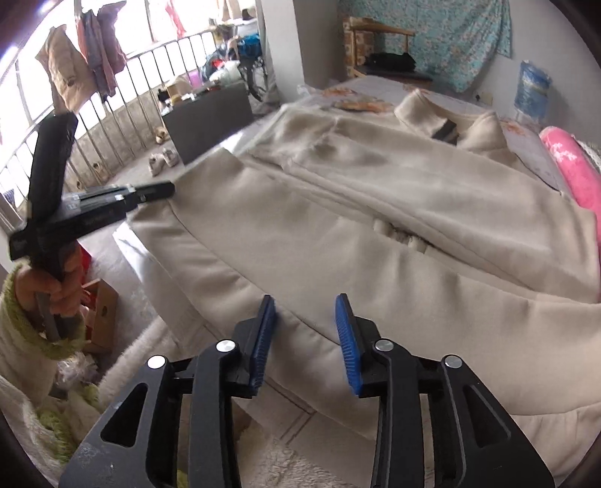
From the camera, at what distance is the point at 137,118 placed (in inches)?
60.14

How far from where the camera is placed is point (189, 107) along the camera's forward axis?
3.457 ft

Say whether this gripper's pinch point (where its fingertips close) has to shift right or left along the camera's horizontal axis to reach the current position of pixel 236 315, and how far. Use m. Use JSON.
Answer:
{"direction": "left", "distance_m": 0.044}

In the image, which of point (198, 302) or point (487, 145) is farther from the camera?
point (487, 145)

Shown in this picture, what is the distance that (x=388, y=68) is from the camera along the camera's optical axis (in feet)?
3.097

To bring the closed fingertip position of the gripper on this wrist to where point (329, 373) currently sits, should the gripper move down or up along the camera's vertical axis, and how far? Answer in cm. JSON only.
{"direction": "down", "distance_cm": 3.2}

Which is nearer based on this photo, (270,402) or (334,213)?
(270,402)

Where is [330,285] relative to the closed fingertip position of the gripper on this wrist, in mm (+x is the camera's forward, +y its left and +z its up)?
(16, -14, 12)

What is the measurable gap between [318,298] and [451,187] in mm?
171

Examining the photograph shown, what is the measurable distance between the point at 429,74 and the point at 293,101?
1079 mm

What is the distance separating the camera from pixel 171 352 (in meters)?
0.153

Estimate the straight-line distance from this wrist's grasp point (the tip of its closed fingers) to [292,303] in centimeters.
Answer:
1.5

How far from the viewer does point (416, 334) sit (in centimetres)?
11.8

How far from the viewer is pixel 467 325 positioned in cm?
11.7

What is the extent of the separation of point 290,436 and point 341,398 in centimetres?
4.3

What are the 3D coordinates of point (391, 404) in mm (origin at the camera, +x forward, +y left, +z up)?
(49, -23, -43)

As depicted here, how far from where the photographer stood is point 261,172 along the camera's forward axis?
21.8 centimetres

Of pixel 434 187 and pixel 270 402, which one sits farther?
pixel 434 187

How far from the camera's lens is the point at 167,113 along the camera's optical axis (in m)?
1.007

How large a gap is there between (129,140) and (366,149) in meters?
2.441

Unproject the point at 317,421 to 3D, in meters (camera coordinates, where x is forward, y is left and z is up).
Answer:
(0.106, -0.006, -0.103)

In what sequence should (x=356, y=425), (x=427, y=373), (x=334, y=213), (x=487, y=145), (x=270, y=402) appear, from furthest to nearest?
(x=487, y=145) > (x=334, y=213) > (x=270, y=402) > (x=356, y=425) > (x=427, y=373)

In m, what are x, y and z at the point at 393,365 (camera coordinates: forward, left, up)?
(0.064, -0.028, -0.039)

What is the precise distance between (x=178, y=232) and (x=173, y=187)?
0.177 feet

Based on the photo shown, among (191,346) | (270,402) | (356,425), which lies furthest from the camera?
(191,346)

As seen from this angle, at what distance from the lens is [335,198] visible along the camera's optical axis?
0.185m

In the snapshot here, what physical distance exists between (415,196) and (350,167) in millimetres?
76
